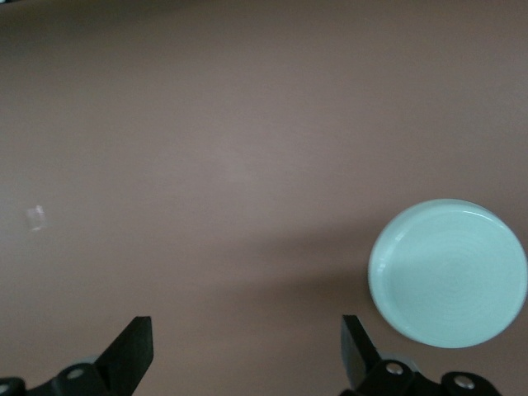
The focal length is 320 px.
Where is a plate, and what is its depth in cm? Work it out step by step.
Position in the image: (448, 274)
Edge pixels: (448, 200), (448, 347)
Span in the image = 347 − 200 = 147 px
Actual span ≈ 17.2 cm
Depth = focal length × actual span / span in the image = 320 × 17.2 / 147 = 37.4 cm
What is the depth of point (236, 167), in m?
0.399
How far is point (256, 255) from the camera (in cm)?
40.1
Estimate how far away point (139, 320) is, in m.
0.143
